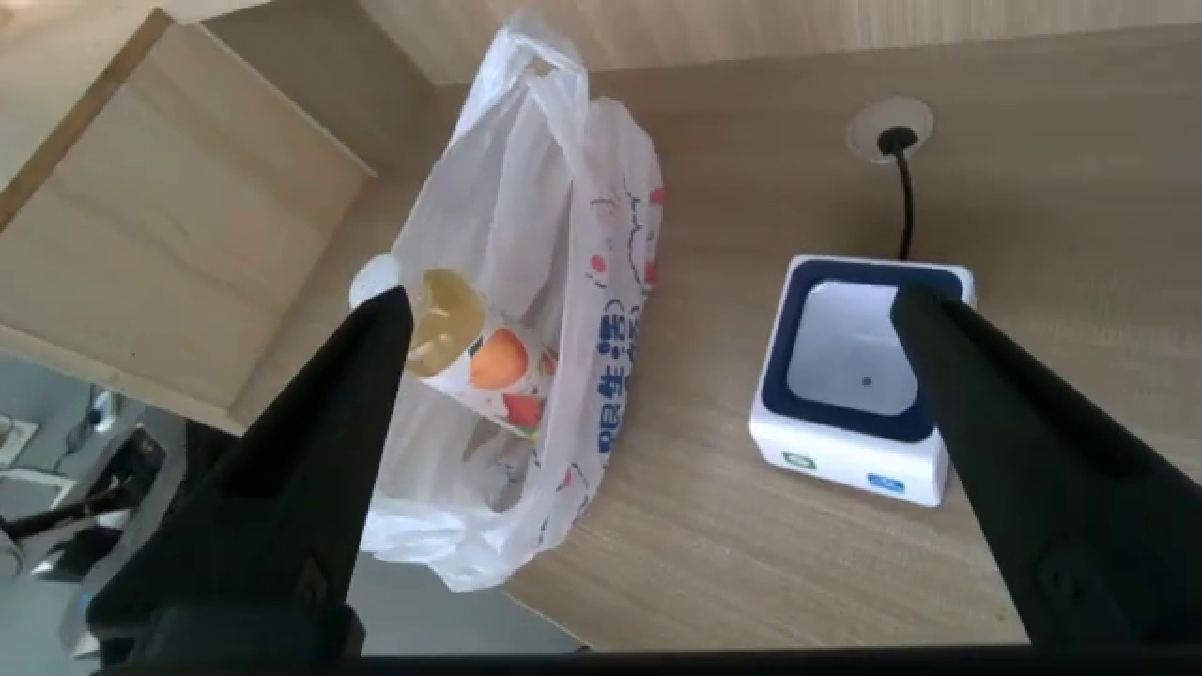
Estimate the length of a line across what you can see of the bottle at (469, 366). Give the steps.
Actual span ≈ 6.0 cm
Edge pixels: (453, 396), (500, 313)
Span in pixels = √((500 - 453)² + (396 - 313)²) = 95 px
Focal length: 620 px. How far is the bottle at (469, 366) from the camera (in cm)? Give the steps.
Depth = focal length × actual span / span in pixels = 620 × 6.0 / 95 = 39.2 cm
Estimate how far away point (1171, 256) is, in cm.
33.6
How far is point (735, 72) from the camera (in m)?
0.559
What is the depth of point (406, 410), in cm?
45.5
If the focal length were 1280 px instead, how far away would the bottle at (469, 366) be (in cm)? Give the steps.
Depth = focal length × actual span / span in pixels = 1280 × 6.0 / 95 = 80.8 cm
